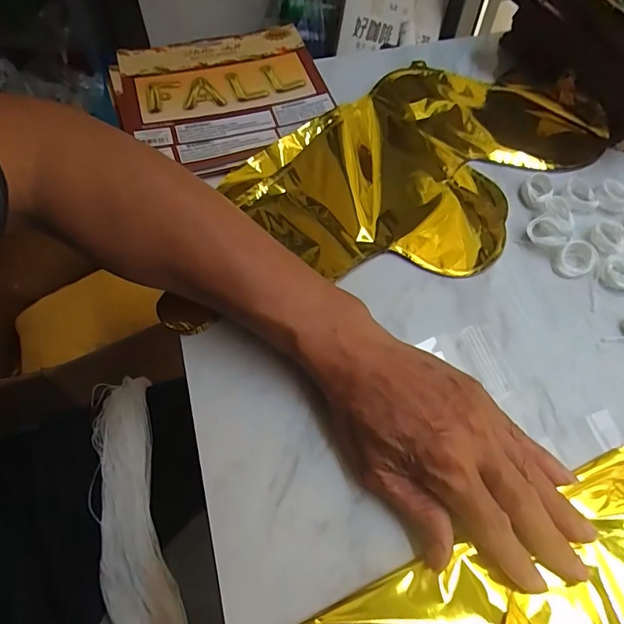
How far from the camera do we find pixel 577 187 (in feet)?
1.32

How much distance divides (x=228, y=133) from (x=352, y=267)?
0.585ft

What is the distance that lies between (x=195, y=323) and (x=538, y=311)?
259 millimetres

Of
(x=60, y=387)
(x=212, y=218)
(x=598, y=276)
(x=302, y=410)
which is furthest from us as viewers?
(x=60, y=387)

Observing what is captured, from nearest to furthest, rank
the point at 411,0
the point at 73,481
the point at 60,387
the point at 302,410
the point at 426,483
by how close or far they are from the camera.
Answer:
the point at 426,483 → the point at 302,410 → the point at 73,481 → the point at 60,387 → the point at 411,0

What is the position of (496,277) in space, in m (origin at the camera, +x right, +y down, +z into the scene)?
(0.146, -0.027, 0.361)

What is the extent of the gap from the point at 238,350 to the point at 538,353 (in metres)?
0.22

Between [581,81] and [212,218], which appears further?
[581,81]

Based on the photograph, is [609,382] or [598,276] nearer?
[609,382]

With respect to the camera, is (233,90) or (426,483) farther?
(233,90)

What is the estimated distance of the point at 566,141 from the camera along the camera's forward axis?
45.2 centimetres

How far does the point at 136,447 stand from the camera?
46.3 centimetres

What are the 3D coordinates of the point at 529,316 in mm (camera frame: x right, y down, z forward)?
(164, 3, 345)

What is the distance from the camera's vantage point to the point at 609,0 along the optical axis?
38.1cm

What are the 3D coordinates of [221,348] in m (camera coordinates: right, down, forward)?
(-0.064, 0.026, 0.325)

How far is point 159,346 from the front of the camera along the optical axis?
2.107 feet

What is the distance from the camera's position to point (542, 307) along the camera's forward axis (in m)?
0.35

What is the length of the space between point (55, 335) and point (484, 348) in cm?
85.2

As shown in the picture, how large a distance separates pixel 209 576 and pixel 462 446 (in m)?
0.38

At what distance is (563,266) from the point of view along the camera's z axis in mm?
364

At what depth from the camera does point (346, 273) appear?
35.8 cm

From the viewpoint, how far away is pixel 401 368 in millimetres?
275

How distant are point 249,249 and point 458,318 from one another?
0.546 ft
